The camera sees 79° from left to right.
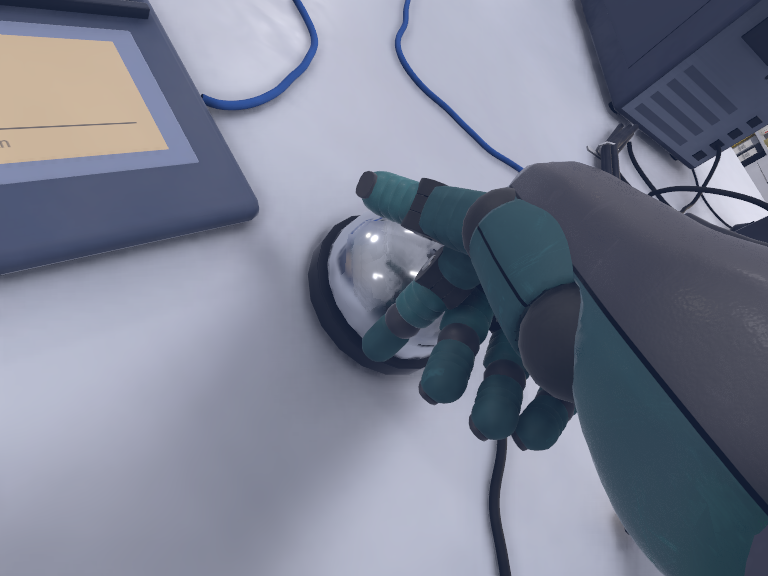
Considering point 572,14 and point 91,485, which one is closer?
point 91,485

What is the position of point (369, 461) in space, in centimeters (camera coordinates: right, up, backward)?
(-0.6, -7.6, -20.3)

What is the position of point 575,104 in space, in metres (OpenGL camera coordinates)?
(0.221, 0.212, -0.538)

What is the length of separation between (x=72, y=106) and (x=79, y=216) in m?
0.050

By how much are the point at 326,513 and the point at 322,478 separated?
0.043 ft

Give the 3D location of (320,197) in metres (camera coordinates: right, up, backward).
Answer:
(-0.035, 0.049, -0.254)

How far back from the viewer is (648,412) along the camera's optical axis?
5.7 cm

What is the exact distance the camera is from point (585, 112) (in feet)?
1.787

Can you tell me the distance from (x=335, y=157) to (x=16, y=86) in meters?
0.148

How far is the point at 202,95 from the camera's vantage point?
230 mm

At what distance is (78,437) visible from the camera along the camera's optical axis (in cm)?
15.0

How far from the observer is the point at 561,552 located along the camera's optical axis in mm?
240

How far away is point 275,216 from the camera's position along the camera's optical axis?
0.232 metres

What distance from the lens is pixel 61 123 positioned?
177mm

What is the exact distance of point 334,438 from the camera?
0.199 m

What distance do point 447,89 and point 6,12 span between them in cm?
29.0

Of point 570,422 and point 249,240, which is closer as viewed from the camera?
point 249,240

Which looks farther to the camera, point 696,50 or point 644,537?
point 696,50

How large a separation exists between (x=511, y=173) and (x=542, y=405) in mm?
282

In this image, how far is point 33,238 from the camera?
0.509 ft

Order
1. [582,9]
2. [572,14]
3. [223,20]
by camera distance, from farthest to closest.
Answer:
[582,9] → [572,14] → [223,20]

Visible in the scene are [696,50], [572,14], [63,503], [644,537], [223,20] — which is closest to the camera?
[644,537]

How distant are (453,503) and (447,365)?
109 mm
